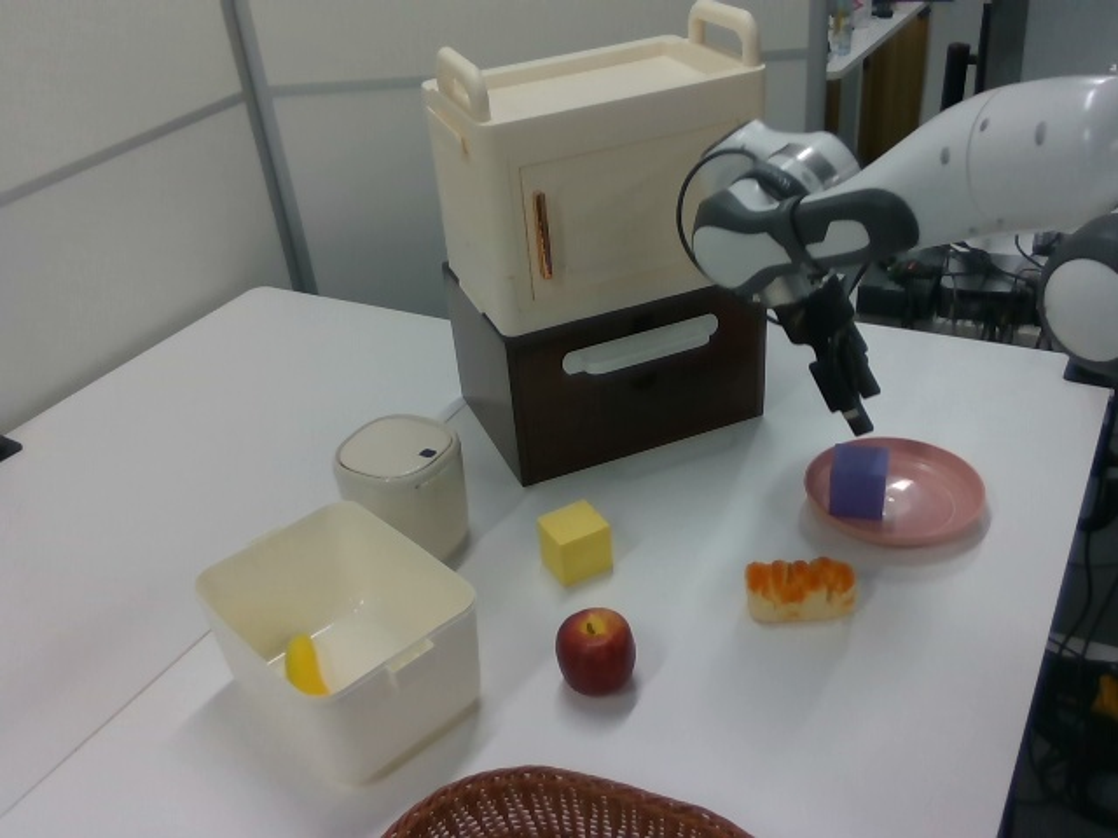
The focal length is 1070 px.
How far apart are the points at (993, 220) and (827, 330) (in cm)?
34.2
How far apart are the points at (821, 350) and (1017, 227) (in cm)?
36.3
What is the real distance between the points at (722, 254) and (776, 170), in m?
0.096
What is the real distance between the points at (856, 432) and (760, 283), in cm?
24.7
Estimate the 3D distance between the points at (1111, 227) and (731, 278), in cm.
38.2
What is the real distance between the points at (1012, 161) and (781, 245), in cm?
22.2
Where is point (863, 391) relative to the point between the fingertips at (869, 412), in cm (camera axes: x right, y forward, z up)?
0.5, 3.7, 2.4
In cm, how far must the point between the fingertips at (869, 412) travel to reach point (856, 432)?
5.7
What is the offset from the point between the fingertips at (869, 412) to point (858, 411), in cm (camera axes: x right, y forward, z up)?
-2.7, -5.5, 0.2
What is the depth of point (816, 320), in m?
1.119
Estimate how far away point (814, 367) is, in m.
1.110
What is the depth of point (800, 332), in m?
1.132
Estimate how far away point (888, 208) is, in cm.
82.5
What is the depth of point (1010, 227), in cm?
78.3
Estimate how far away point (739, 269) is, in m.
0.979
